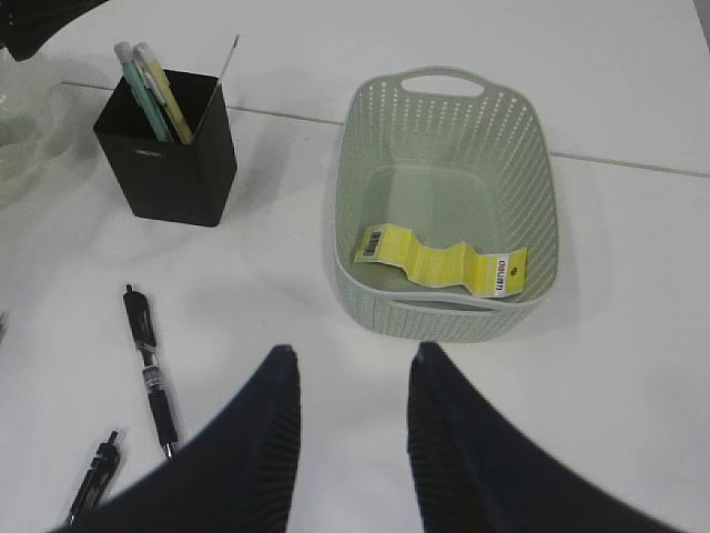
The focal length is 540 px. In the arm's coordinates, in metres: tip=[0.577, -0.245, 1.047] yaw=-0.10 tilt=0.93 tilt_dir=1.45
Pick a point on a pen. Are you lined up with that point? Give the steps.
Pen: pixel (137, 302)
Spot straight below the gripper: (334, 482)
Gap right in the picture ≈ -0.150 m
Gap up in the picture ≈ 0.128 m
Picture right, in the arm's axes = (cos(yaw), sin(yaw)) = (cos(-0.10), sin(-0.10)) = (0.995, -0.100)
Picture up, in the arm's axes = (-sin(yaw), cos(yaw)) = (0.100, 0.995)
Move = gap right × picture right + gap up × picture up = -0.150 × (0.995, -0.100) + 0.128 × (0.100, 0.995) = (-0.136, 0.142) m
Goal = tip + move = (0.577, -0.245) + (-0.136, 0.142) = (0.441, -0.103) m
Distance to move = √((-0.136)² + 0.142²) = 0.197 m
Lined up (within 0.02 m)? 0.197 ≥ 0.02, so no
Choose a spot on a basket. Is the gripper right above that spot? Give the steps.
Basket: pixel (452, 169)
Spot straight below the gripper: (334, 482)
Gap right in the picture ≈ 0.109 m
Gap up in the picture ≈ 0.269 m
Picture right, in the arm's axes = (cos(yaw), sin(yaw)) = (cos(-0.10), sin(-0.10)) = (0.995, -0.100)
Picture up, in the arm's axes = (-sin(yaw), cos(yaw)) = (0.100, 0.995)
Move = gap right × picture right + gap up × picture up = 0.109 × (0.995, -0.100) + 0.269 × (0.100, 0.995) = (0.135, 0.257) m
Goal = tip + move = (0.577, -0.245) + (0.135, 0.257) = (0.712, 0.012) m
Distance to move = √(0.135² + 0.257²) = 0.290 m
Lined up (within 0.02 m)? 0.290 ≥ 0.02, so no
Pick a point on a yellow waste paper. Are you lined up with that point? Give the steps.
Yellow waste paper: pixel (489, 274)
Spot straight below the gripper: (334, 482)
Gap right in the picture ≈ 0.124 m
Gap up in the picture ≈ 0.151 m
Picture right, in the arm's axes = (cos(yaw), sin(yaw)) = (cos(-0.10), sin(-0.10)) = (0.995, -0.100)
Picture up, in the arm's axes = (-sin(yaw), cos(yaw)) = (0.100, 0.995)
Move = gap right × picture right + gap up × picture up = 0.124 × (0.995, -0.100) + 0.151 × (0.100, 0.995) = (0.138, 0.138) m
Goal = tip + move = (0.577, -0.245) + (0.138, 0.138) = (0.715, -0.107) m
Distance to move = √(0.138² + 0.138²) = 0.195 m
Lined up (within 0.02 m)? 0.195 ≥ 0.02, so no
